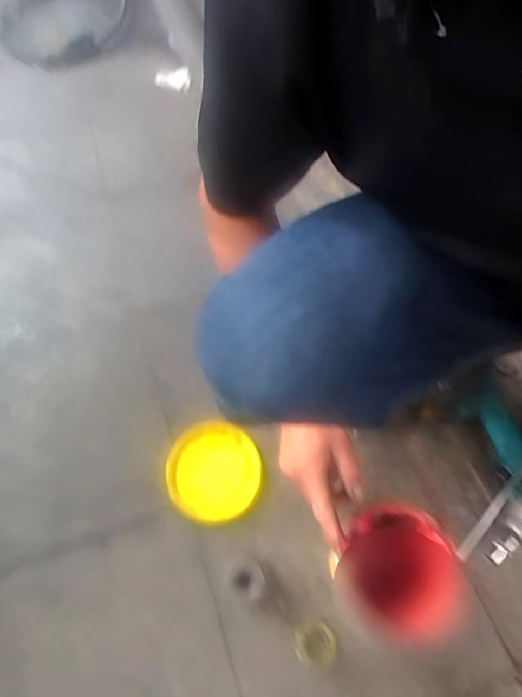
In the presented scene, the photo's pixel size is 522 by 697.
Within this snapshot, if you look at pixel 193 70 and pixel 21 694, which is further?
pixel 193 70

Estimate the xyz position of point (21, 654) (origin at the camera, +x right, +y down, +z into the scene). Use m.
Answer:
(-0.262, 0.335, 0.465)

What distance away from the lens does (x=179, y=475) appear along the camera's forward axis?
21.75 inches

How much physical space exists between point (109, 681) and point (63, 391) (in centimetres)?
36.2

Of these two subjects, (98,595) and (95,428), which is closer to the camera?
(98,595)

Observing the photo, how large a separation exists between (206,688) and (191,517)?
0.18m

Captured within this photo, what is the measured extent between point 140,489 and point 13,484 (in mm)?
153

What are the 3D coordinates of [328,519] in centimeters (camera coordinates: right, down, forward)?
(6.4, 16.3, 40.4)

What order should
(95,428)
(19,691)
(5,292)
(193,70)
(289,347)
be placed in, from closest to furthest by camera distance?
(289,347), (19,691), (95,428), (5,292), (193,70)

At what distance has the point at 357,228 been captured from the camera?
11.10 inches

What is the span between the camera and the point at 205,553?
20.75 inches

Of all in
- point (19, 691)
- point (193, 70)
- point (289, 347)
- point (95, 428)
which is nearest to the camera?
point (289, 347)

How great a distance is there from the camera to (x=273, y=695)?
465mm

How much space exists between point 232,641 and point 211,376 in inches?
15.30

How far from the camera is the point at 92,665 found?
47.2 cm

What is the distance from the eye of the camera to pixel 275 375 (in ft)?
0.79

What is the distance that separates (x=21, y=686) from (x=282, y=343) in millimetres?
496

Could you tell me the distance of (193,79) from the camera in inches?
41.58

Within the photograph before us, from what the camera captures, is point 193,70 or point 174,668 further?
point 193,70

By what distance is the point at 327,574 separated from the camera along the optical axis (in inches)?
20.14

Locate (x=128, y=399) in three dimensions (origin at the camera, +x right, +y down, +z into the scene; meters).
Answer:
(-0.199, 0.077, 0.638)

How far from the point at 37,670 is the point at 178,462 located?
0.26 m

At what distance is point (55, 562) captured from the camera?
1.662 ft
